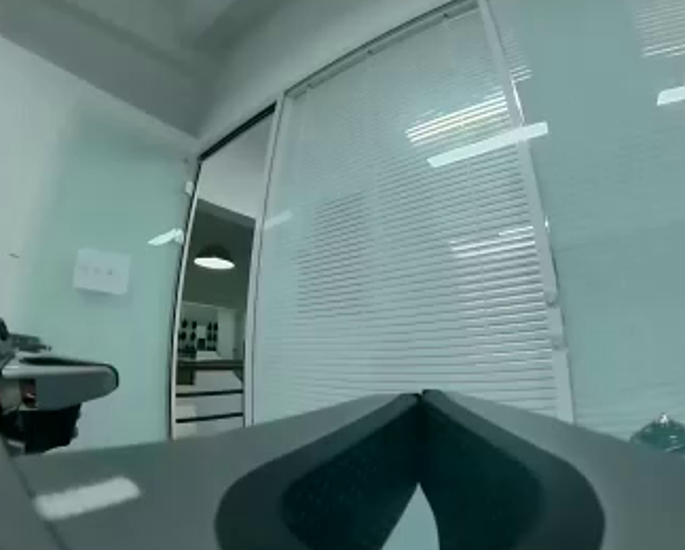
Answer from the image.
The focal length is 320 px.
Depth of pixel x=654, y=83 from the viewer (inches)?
17.1 inches
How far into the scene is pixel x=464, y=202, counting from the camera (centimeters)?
77.3 centimeters
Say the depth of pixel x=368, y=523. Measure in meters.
0.084 meters
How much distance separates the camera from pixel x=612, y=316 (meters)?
0.497 meters
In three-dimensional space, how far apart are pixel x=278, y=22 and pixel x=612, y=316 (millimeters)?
2358 millimeters
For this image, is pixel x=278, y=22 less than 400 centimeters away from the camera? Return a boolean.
True
